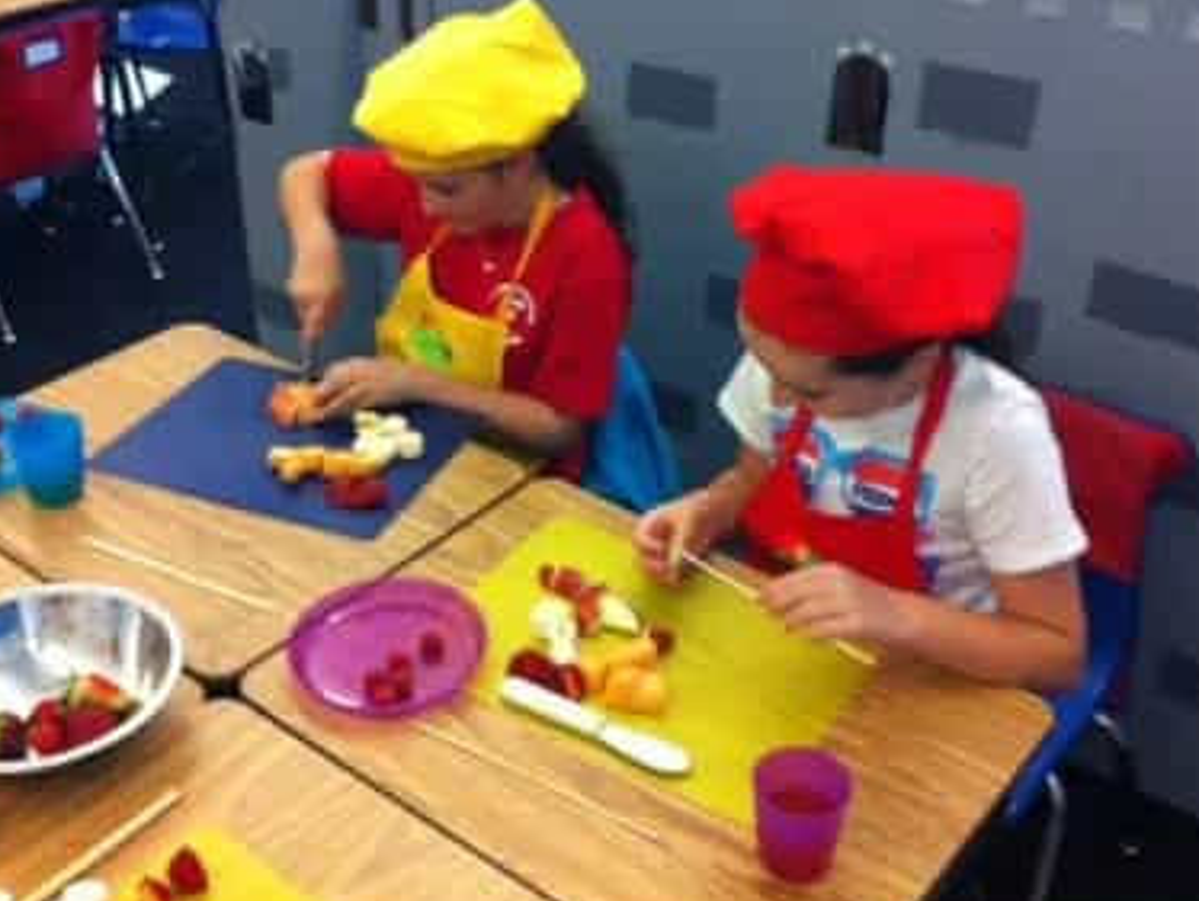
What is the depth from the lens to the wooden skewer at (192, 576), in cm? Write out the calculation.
Edges: (81, 538), (277, 610)
True size across the view ≈ 21.1 cm
Size in the image = √((277 − 81)² + (610 − 538)²) = 209 px
Focal length ≈ 1440 px
Distance from the camera = focal length × true size / size in the image = 1440 × 21.1 / 209 = 145.4 cm
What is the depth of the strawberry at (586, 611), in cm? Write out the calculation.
Edges: (587, 587), (587, 635)
True size across the view ≈ 4.7 cm
Size in the image = 635 − 587 = 48 px
Distance from the camera = focal length × true size / size in the image = 1440 × 4.7 / 48 = 141.0 cm
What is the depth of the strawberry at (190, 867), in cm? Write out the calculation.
Edges: (187, 845), (187, 897)
True size across the view ≈ 4.0 cm
Size in the image = 897 − 845 = 52 px
Distance from the camera = focal length × true size / size in the image = 1440 × 4.0 / 52 = 110.8 cm
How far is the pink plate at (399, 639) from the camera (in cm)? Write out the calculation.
Edges: (286, 648), (486, 648)
True size across the view ≈ 19.0 cm
Size in the image = 486 − 286 = 200 px
Distance from the camera = focal length × true size / size in the image = 1440 × 19.0 / 200 = 136.8 cm
